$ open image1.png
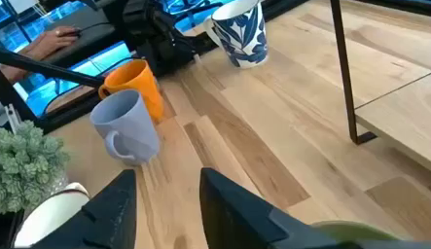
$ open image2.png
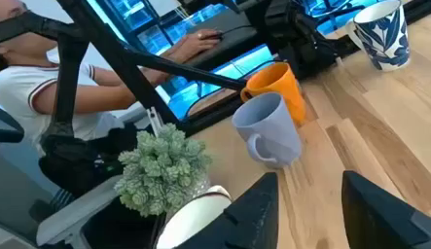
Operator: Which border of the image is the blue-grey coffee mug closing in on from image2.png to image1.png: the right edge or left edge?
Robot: Left edge.
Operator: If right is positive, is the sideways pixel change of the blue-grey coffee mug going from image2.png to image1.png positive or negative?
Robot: Negative.
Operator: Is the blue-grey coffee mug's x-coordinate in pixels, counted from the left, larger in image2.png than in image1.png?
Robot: Yes.
